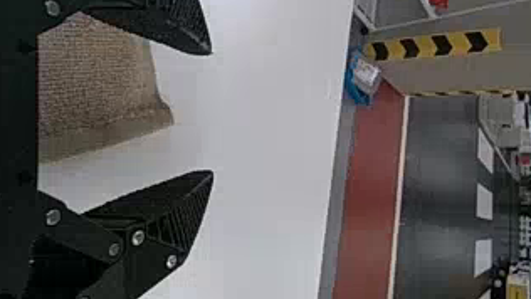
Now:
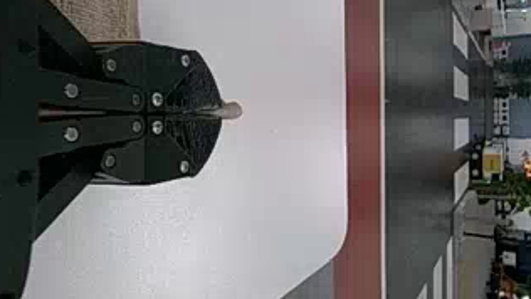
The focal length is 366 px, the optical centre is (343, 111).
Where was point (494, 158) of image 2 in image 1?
[520, 290]
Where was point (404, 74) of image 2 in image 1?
[423, 190]
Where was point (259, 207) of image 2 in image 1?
out of view
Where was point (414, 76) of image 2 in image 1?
[434, 195]
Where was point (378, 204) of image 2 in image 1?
out of view
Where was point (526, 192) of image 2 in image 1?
out of view
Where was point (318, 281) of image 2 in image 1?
out of view
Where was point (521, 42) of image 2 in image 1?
out of view
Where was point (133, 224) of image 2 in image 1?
out of view
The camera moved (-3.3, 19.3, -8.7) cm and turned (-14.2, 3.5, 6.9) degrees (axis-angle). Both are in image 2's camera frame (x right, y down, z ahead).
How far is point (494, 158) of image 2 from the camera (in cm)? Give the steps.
Same point in image 1: (520, 290)
Lens distortion: small
Without the rotation = (520, 290) rotated by (14.2, -3.5, -6.9) degrees = (494, 167)
Shift in y = 167 - 158 = 9 px, too small to triangulate
Depth ≈ 799.5 cm
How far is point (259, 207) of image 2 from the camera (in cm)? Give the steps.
Same point in image 1: out of view, so can't triangulate
Depth ≈ 32.0 cm
